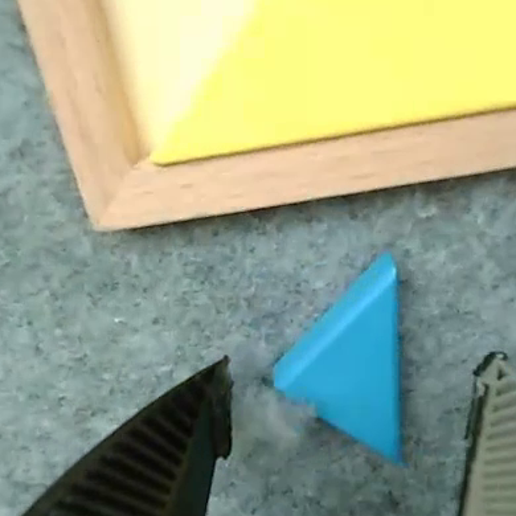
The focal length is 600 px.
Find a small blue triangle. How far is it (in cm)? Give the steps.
Pixel: (351, 357)
Edges: (279, 358), (399, 357)
Apparent size = sqrt((399 - 279)^2 + (358 - 357)^2) = 120 px
True size ≈ 2.4 cm
Distance from the camera = focal length * true size / apparent size = 600 * 2.4 / 120 = 12.0 cm
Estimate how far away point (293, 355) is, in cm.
12.0
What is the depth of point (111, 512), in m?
0.087
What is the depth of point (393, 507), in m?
0.143
